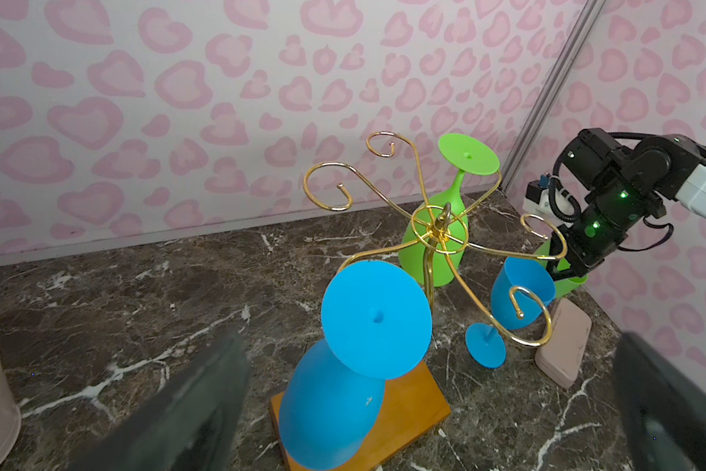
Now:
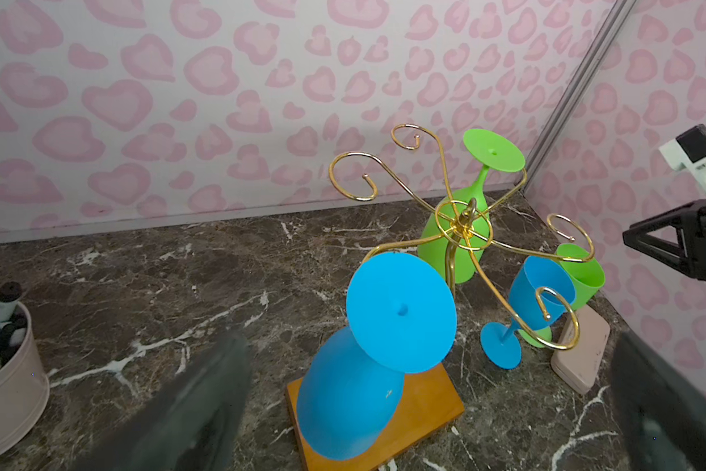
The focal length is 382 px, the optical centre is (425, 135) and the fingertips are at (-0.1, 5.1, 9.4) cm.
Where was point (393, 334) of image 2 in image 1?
[368, 342]
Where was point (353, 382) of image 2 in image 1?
[334, 391]
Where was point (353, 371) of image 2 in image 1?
[333, 381]
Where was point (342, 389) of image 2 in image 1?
[323, 399]
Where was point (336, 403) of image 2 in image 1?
[318, 413]
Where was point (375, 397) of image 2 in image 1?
[356, 406]
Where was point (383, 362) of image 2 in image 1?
[359, 371]
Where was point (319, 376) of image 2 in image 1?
[299, 389]
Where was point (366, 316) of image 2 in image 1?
[340, 325]
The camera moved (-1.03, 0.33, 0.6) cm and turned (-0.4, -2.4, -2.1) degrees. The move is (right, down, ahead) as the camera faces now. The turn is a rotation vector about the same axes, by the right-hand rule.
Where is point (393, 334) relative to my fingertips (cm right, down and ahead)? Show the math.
Same point in image 1: (368, 342)
Lens distortion: small
Corrected for the turn = (368, 342) rotated by (0.4, 2.4, 2.1) degrees = (377, 335)
Disparity in x = 377 - 393 = -16 px
Pixels from centre = 377 - 425 = -48 px
Depth = (focal length * move right - pixels from centre * move ahead) / disparity = (382 * (-1.03) - (-48) * 0.6) / (-16) = (-393.46 - (-28.8)) / (-16) = -364.66 / (-16) = 22.8 cm
Right of the camera ≈ -1.9 cm
Down from the camera ≈ 11.1 cm
Offset = (right, down, depth) - fingertips = (-1.9, 11.1, 22.8) - (-0.1, 5.1, 9.4) = (-1.8, 6.0, 13.4) cm
Would closing now pinch that exact spot? no
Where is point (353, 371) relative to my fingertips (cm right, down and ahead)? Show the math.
Same point in image 1: (333, 381)
Lens distortion: small
Corrected for the turn = (333, 381) rotated by (0.4, 2.4, 2.1) degrees = (341, 372)
Disparity in x = 341 - 353 = -12 px
Pixels from centre = 341 - 425 = -84 px
Depth = (focal length * move right - pixels from centre * move ahead) / disparity = (382 * (-1.03) - (-84) * 0.6) / (-12) = (-393.46 - (-50.4)) / (-12) = -343.06 / (-12) = 28.6 cm
Right of the camera ≈ -5.4 cm
Down from the camera ≈ 16.5 cm
Offset = (right, down, depth) - fingertips = (-5.4, 16.5, 28.6) - (-0.1, 5.1, 9.4) = (-5.3, 11.4, 19.2) cm
Would closing now pinch that exact spot? no
